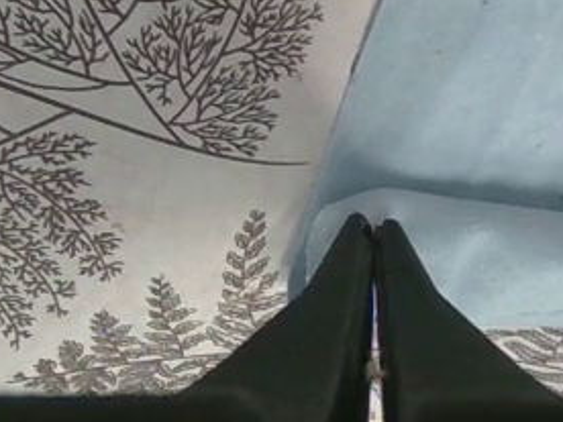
3D dist pixel (x=396, y=380) to pixel (x=341, y=23):
0.069 m
pixel (x=353, y=398) range from camera:
0.079 m
farther from camera (pixel (x=35, y=408) vs pixel (x=402, y=45)):
pixel (x=402, y=45)
